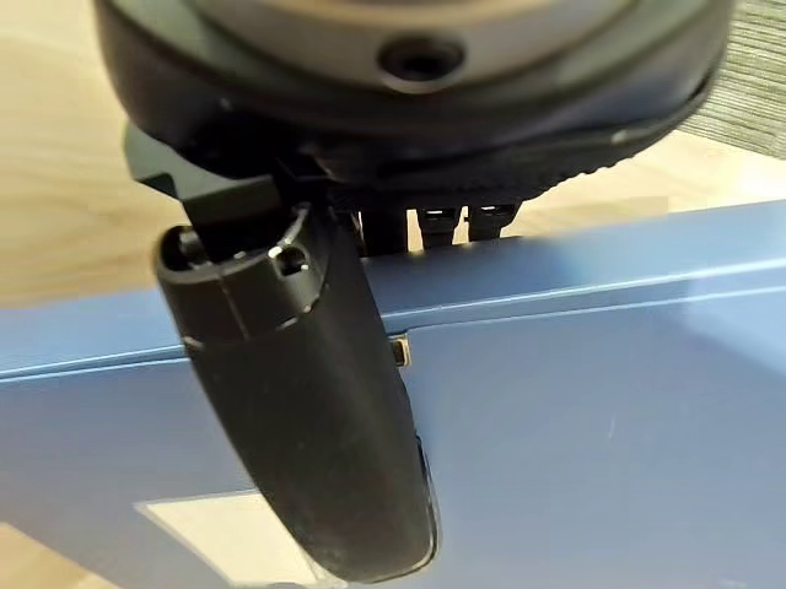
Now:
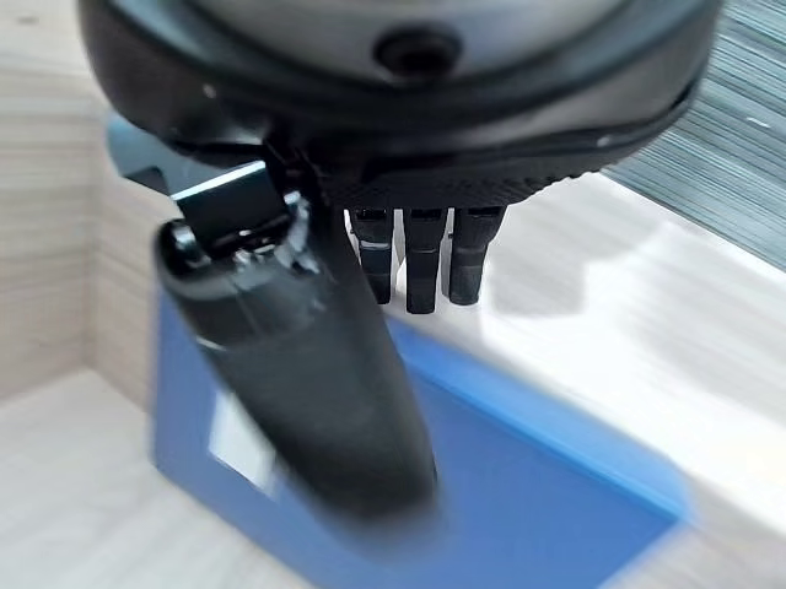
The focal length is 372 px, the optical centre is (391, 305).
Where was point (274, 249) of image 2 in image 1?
moved
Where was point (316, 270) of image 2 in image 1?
moved
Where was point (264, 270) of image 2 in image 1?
moved
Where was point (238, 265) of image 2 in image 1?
moved
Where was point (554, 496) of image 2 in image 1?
out of view
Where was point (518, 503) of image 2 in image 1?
out of view
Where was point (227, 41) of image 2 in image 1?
on the gripper
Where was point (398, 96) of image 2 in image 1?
on the gripper
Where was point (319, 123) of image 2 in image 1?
on the gripper
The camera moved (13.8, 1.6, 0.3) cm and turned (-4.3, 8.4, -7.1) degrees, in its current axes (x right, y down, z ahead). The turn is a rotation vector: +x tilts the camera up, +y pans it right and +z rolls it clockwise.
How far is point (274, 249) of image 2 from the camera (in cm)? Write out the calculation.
Same point in image 1: it moved, so can't triangulate
Estimated depth ≈ 5.5 cm
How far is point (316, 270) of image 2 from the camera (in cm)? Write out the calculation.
Same point in image 1: it moved, so can't triangulate
Estimated depth ≈ 5.6 cm
